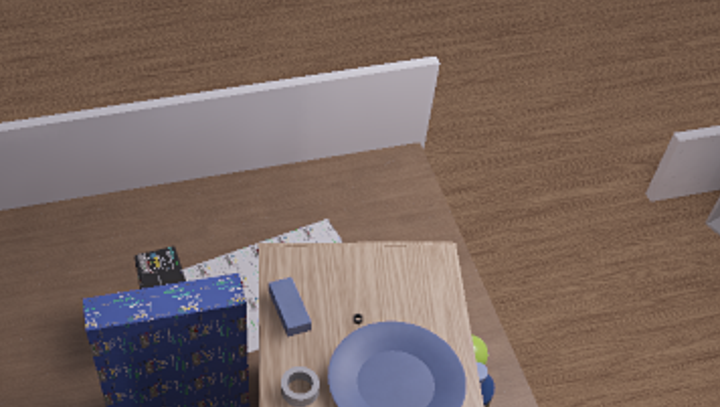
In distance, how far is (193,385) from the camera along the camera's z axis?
1410 millimetres

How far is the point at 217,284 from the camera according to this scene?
130.4 centimetres

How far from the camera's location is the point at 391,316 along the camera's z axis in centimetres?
125.6

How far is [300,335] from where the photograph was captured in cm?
122.5

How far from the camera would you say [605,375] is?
2.563m

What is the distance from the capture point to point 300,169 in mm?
1859

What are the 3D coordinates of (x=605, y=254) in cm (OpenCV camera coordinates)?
(69.6, 15.1, 284.0)

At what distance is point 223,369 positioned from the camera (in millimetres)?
1398

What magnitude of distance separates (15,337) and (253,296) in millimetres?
418

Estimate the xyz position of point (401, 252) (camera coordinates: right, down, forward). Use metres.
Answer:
(0.055, 0.069, 1.330)

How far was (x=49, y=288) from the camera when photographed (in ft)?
5.321
